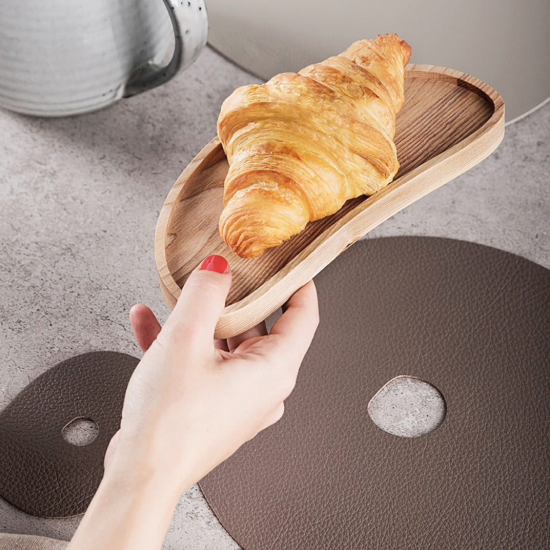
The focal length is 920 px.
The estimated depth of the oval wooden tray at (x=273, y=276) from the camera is fifty-five centimetres.
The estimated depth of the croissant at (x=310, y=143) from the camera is fifty-five centimetres.
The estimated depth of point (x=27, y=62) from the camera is sixty-six centimetres.
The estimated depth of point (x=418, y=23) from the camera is sixty-eight centimetres.
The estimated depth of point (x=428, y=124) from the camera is sixty-two centimetres.
